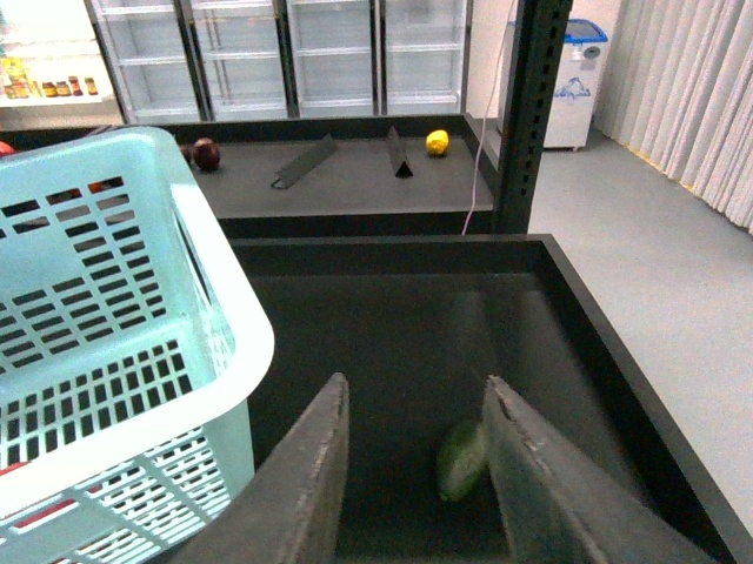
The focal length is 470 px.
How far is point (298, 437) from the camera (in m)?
0.08
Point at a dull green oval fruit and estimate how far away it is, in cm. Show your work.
Pixel: (461, 462)
Opposite edges: (462, 422), (462, 498)
Size in the image = 498 - 422 = 76 px
Physical size ~ 8.2 cm
Depth = focal length * physical size / size in the image = 470 * 8.2 / 76 = 50.7 cm
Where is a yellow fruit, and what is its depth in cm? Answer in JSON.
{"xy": [438, 141], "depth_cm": 139.3}
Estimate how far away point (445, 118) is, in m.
1.55
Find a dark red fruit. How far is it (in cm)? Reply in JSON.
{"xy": [206, 154], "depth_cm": 132.3}
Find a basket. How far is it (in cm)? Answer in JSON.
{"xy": [119, 295], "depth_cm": 40.8}
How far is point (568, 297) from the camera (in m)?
0.72
